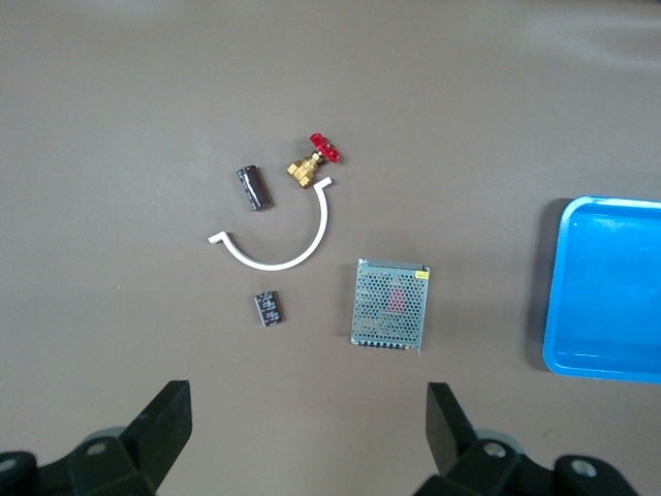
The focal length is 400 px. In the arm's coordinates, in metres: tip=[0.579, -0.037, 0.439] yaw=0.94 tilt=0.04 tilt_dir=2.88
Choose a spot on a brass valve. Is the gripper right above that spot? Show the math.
Brass valve: at (304, 169)
Spot straight below the gripper: (331, 277)
Gap right in the image ≈ -0.035 m
Gap up in the image ≈ 0.159 m
Image right, in the arm's axes = (cos(yaw), sin(yaw)) = (cos(0.94), sin(0.94)) = (0.590, 0.808)
Image up, in the arm's axes = (-sin(yaw), cos(yaw)) = (-0.808, 0.590)
Move = gap right × image right + gap up × image up = -0.035 × (0.590, 0.808) + 0.159 × (-0.808, 0.590) = (-0.149, 0.066) m
Goal = tip + move = (0.579, -0.037) + (-0.149, 0.066) = (0.430, 0.029) m
Distance to move = √((-0.149)² + 0.066²) = 0.163 m
Lined up (within 0.02 m)? 0.163 ≥ 0.02, so no
